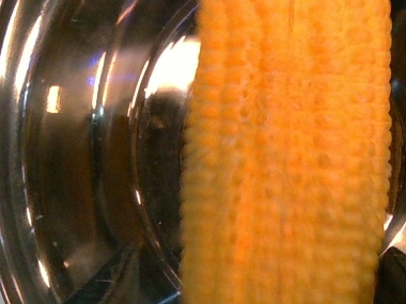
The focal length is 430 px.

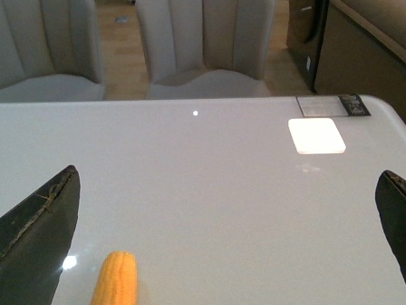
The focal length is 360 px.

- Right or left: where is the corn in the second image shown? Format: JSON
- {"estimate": "left"}
